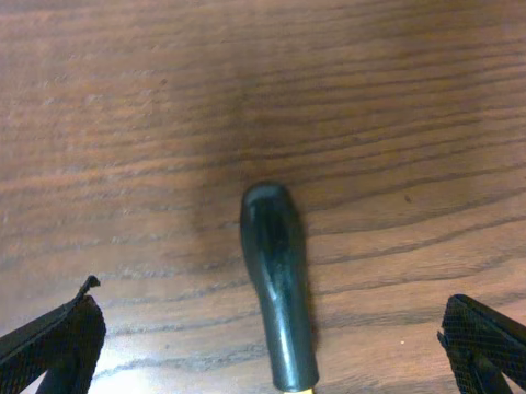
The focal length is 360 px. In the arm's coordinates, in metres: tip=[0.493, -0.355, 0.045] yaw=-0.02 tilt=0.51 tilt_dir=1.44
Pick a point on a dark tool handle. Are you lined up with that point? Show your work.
Dark tool handle: pixel (271, 226)
Spot straight below the gripper: (263, 298)
Gap right in the picture ≈ 0.002 m
Gap up in the picture ≈ 0.027 m
Picture right, in the arm's axes = (cos(yaw), sin(yaw)) = (cos(-0.02), sin(-0.02)) = (1.000, -0.020)
Picture up, in the arm's axes = (-sin(yaw), cos(yaw)) = (0.020, 1.000)
Move = gap right * picture right + gap up * picture up = 0.002 * (1.000, -0.020) + 0.027 * (0.020, 1.000) = (0.003, 0.027) m
New position = tip + move = (0.493, -0.355) + (0.003, 0.027) = (0.496, -0.328) m
Length of the move = sqrt(0.003^2 + 0.027^2) = 0.027 m
Lined up (within 0.02 m)? 0.027 >= 0.02, so no
